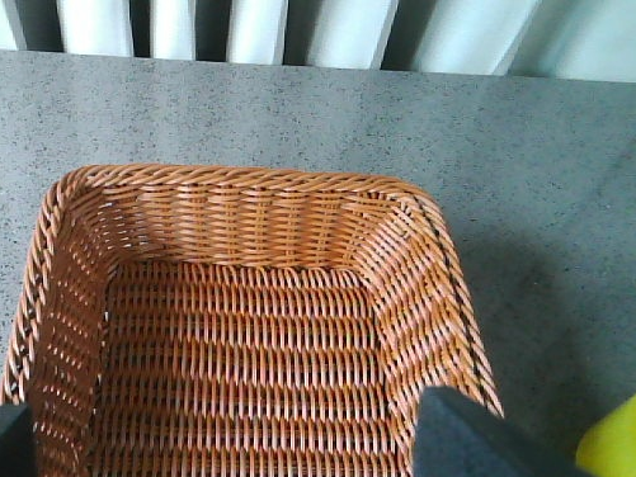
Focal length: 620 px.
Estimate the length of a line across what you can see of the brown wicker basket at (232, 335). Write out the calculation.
Actual span ~ 24.1 cm
Edges: (0, 386), (491, 386)
Span in the image = 491 - 0 = 491 px
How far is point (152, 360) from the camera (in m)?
0.37
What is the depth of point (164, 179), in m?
0.38
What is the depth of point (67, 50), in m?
0.57
